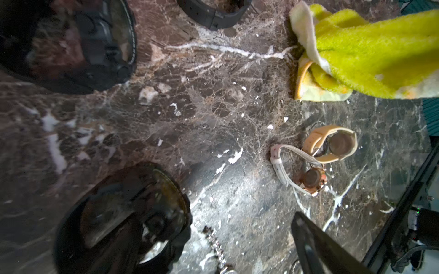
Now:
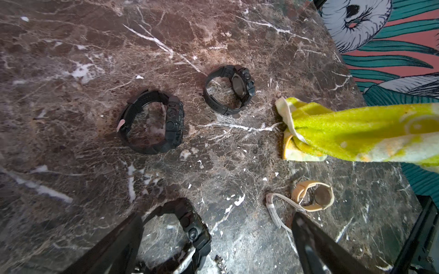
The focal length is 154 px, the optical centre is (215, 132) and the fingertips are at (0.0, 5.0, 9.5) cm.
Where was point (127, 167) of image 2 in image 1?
[41, 119]
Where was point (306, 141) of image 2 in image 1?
[330, 70]
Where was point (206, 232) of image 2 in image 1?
[180, 215]
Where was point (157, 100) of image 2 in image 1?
out of view
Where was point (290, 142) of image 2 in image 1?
[307, 75]
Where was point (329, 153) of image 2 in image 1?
[359, 88]
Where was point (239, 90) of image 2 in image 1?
out of view
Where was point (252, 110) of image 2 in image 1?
[256, 24]
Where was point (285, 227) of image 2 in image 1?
[292, 183]
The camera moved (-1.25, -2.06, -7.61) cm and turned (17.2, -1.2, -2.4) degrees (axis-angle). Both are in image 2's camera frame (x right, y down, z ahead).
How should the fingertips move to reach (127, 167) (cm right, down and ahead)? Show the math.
Match in image 1: (41, 119)
Lens distortion: small
With the camera's turn undone = (41, 119) rotated by (-17.2, 1.2, 2.4) degrees = (46, 158)
Parallax in x = 46 - 127 = -81 px
Pixels from centre = 46 - 215 = -169 px
Depth = (focal length * move right - pixels from centre * move ahead) / parallax = (154 * (-1.25) - (-169) * (-7.61)) / (-81) = (-192.5 - 1286.09) / (-81) = -1478.59 / (-81) = 18.3 cm
Right of the camera ~ -10.4 cm
Down from the camera ~ 3.9 cm
From the fingertips = (right, down, depth) - fingertips = (-10.4, 3.9, 18.3) - (0.0, 5.0, 9.5) = (-10.4, -1.1, 8.8) cm
Between the fingers? no
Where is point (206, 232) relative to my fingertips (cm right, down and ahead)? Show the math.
Match in image 1: (180, 215)
Lens distortion: small
With the camera's turn undone = (180, 215) rotated by (-17.2, 1.2, 2.4) degrees = (170, 286)
Parallax in y = 286 - 232 = 54 px
Pixels from centre = 286 - 132 = 154 px
Depth = (focal length * move down - pixels from centre * move ahead) / parallax = (154 * (-2.06) - 154 * (-7.61)) / 54 = (-317.24 - (-1171.94)) / 54 = 854.7 / 54 = 15.8 cm
Right of the camera ~ -1.0 cm
Down from the camera ~ 9.6 cm
From the fingertips = (right, down, depth) - fingertips = (-1.0, 9.6, 15.8) - (0.0, 5.0, 9.5) = (-1.0, 4.6, 6.3) cm
Between the fingers? no
